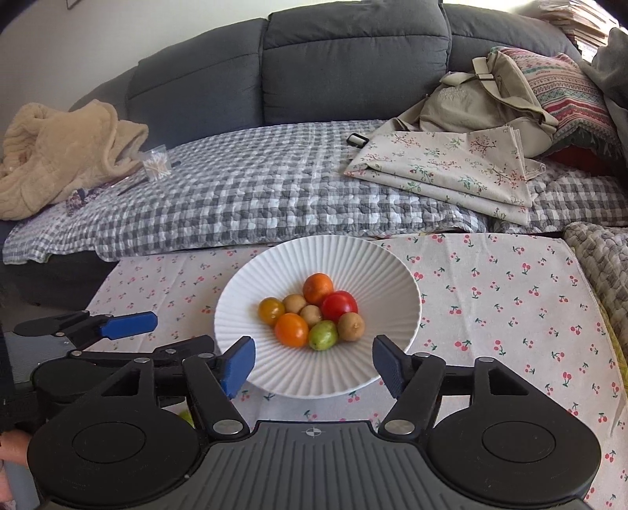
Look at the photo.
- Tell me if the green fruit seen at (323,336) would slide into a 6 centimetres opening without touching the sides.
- yes
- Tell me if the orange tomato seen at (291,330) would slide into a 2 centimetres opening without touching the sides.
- no
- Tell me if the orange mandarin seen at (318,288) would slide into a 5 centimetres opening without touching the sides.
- yes
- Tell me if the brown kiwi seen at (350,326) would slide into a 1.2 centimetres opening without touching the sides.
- no
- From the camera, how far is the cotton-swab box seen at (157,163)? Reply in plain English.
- The distance between the lens and the cotton-swab box seen at (157,163) is 61.1 centimetres.
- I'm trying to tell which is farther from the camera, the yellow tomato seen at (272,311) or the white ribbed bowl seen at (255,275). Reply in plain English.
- Between the white ribbed bowl seen at (255,275) and the yellow tomato seen at (272,311), the one that lies farther from the camera is the white ribbed bowl.
